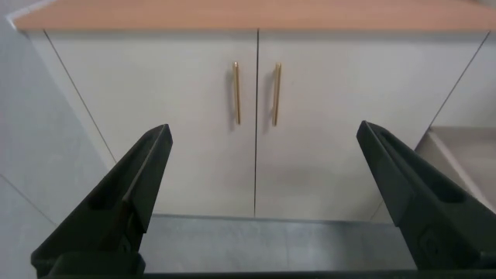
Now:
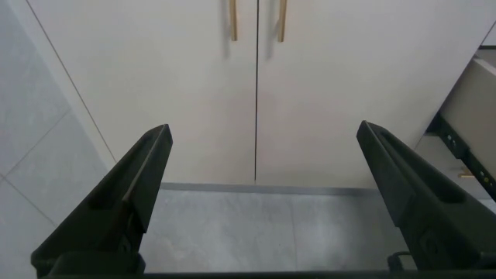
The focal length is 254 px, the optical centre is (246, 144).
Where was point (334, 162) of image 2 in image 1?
[321, 201]
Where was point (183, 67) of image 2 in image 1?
[197, 135]
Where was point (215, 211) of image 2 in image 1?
[221, 237]
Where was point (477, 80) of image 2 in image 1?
[431, 151]
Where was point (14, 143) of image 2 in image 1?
[66, 199]
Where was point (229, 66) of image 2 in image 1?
[234, 136]
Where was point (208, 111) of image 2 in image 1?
[217, 165]
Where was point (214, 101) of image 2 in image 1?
[221, 159]
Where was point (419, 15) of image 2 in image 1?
[383, 107]
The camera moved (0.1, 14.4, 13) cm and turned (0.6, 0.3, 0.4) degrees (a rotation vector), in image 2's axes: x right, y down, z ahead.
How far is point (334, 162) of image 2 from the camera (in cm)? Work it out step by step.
Same point in image 1: (321, 201)
Lens distortion: small
Corrected for the turn = (321, 201) rotated by (-0.6, -0.3, -0.4) degrees = (320, 203)
Shift in y = 203 - 162 = 41 px
Pixels from centre = 203 - 144 = 59 px
Depth = (focal length · move down - pixels from centre · move ahead) / shift = (254 · 14.4 - 59 · 13) / 41 = (3657.6 - 767) / 41 = 2890.6 / 41 = 70.5 cm
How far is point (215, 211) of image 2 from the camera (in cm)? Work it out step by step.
Same point in image 1: (221, 237)
Lens distortion: small
Corrected for the turn = (221, 237) rotated by (-0.6, -0.3, -0.4) degrees = (220, 240)
Shift in y = 240 - 211 = 29 px
Pixels from centre = 240 - 144 = 96 px
Depth = (focal length · move down - pixels from centre · move ahead) / shift = (254 · 14.4 - 96 · 13) / 29 = (3657.6 - 1248) / 29 = 2409.6 / 29 = 83.1 cm
